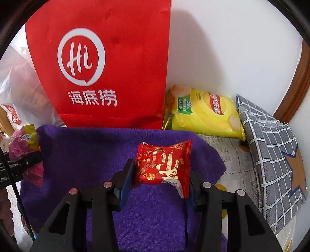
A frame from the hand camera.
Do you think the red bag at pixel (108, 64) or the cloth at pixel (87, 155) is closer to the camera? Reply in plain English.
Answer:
The red bag sits closer.
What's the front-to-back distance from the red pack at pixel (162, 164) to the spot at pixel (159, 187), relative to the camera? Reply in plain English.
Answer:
0.070 m farther.
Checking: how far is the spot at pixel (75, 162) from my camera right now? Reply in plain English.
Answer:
Estimated at 0.176 m.
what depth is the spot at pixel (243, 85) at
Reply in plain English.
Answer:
Depth: 0.243 m.
